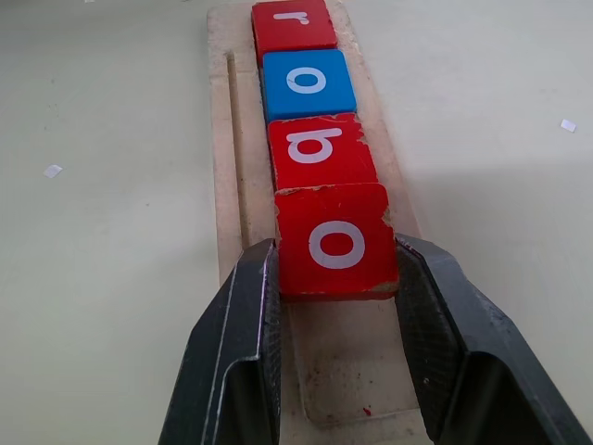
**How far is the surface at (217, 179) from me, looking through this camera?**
117mm.

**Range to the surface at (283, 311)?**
99mm.

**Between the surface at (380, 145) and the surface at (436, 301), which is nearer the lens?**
The surface at (436, 301).

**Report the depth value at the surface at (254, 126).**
127mm.

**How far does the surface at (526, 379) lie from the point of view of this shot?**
54mm.

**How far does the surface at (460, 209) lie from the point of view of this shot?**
116mm.

